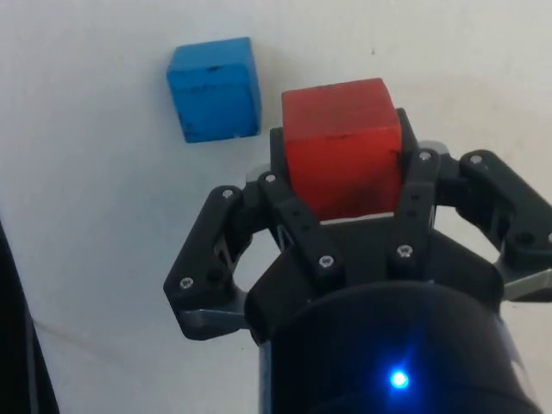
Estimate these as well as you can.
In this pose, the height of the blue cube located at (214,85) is 5.1 centimetres.
